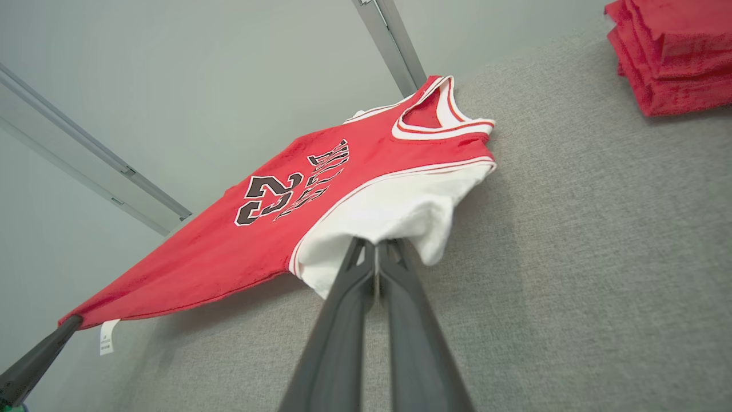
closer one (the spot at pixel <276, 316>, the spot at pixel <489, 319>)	the spot at pixel <489, 319>
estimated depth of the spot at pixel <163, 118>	0.795 m
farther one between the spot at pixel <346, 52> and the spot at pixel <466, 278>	the spot at pixel <346, 52>
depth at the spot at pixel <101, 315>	0.261 m
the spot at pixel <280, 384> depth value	0.188 m
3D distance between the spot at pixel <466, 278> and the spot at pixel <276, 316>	0.153 m
